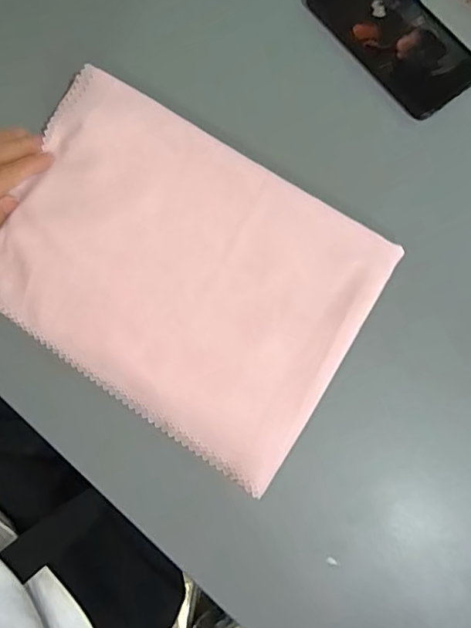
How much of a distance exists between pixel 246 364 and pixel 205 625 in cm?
65.3

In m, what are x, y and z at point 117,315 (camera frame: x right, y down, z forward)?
(-0.098, -0.001, 0.360)

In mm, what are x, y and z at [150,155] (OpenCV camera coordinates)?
(-73, -135, 364)

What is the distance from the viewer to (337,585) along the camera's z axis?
0.37 m

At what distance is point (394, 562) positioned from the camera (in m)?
0.38

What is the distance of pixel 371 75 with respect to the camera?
1.398 feet

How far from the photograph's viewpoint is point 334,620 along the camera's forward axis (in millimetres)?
364

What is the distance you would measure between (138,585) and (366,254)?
367 millimetres

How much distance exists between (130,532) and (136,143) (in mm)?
336

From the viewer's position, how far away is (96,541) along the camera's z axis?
1.303ft

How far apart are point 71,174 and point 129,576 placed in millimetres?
367

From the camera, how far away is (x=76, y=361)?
1.158 feet

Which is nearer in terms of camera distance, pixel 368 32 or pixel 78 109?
pixel 78 109

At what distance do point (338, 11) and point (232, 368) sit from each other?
35.2 centimetres

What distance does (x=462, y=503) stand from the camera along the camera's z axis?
392 millimetres

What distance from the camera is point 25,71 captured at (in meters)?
0.55

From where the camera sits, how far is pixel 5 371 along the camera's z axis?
38.0 cm

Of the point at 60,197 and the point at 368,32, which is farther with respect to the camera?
the point at 368,32

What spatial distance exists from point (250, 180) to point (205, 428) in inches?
7.93

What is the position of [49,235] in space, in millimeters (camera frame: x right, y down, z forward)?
(-155, -66, 351)
